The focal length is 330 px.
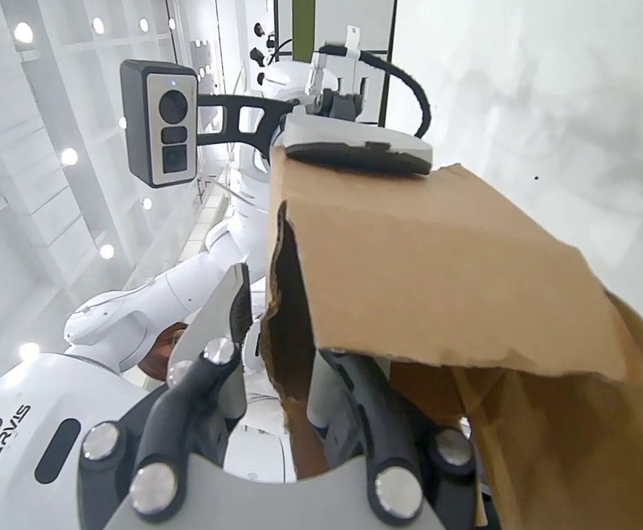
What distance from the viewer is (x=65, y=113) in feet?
11.835

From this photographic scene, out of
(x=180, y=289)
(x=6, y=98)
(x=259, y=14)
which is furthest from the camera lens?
(x=259, y=14)

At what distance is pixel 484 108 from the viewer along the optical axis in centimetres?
28.8

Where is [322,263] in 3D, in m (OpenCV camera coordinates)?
(0.000, 0.000, 0.074)

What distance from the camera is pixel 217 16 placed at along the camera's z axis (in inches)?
207.30

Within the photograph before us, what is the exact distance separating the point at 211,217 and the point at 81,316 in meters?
6.286

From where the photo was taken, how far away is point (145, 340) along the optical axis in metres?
0.554

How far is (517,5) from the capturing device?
0.759ft

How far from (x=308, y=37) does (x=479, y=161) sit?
2.075ft

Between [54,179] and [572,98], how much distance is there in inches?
197.78

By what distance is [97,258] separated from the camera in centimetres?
434.9

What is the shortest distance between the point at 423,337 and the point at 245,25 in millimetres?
6773

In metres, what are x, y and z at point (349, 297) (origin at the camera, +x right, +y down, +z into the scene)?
(0.006, 0.007, 0.071)

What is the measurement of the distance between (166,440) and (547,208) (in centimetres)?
25.9

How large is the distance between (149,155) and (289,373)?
0.146 metres

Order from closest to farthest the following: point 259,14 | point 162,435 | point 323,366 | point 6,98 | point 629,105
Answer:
1. point 162,435
2. point 323,366
3. point 629,105
4. point 6,98
5. point 259,14

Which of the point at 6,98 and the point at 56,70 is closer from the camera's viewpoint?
the point at 6,98

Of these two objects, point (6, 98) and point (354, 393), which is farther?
point (6, 98)

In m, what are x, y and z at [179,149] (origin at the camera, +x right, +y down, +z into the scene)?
(-0.084, -0.069, 0.184)

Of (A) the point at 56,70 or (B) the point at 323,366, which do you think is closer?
(B) the point at 323,366

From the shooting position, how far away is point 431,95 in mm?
390

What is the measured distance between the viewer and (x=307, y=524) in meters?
0.053

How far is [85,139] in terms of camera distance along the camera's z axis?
383.7cm
